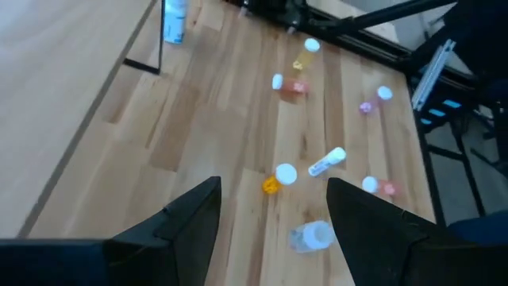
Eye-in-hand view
Q: Could a small rightward step, from the camera's view, help line the gripper up with the white-capped bottle at (336,156)?
A: Yes
Q: With one ping from a sonar on the camera, would it pick up the echo off the white bottle at (313,237) after the one off the pinkish bottle at (383,95)?
A: No
Q: Were the white cap at (286,175) and the pinkish bottle at (383,95) swapped, would the camera then see the pinkish bottle at (383,95) to the left or right of the white cap at (286,175)?
A: Left
Q: If a vertical line through the gripper splits the frame and I delete the piece lacking the white-capped bottle at (336,156), is it the right or left piece that gets deleted?
A: Left
Q: If the pinkish bottle at (383,95) and the white cap at (286,175) swapped places, would the pinkish bottle at (383,95) end up farther right in the picture?
A: No
Q: If the picture loses rows of pixels from its bottom, does the white-capped bottle at (336,156) outlast the pinkish bottle at (383,95)?
A: No
